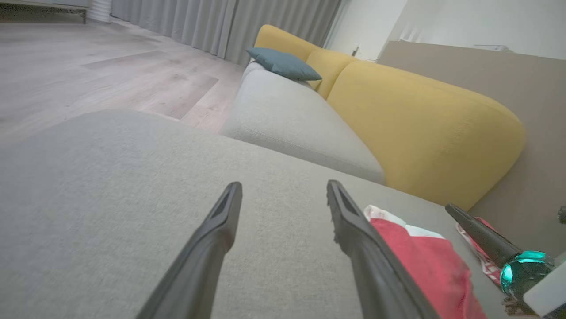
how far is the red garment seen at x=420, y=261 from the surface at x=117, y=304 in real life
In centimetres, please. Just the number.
29.3
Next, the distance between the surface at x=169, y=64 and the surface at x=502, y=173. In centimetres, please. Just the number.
246.0
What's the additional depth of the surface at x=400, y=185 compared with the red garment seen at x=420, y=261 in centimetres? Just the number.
49.9
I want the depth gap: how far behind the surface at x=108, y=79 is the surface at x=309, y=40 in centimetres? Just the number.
209.5
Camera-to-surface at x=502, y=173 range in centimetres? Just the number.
67.6
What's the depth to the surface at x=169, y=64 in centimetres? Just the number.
202.0
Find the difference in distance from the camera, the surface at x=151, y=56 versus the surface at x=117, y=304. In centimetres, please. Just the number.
186.2
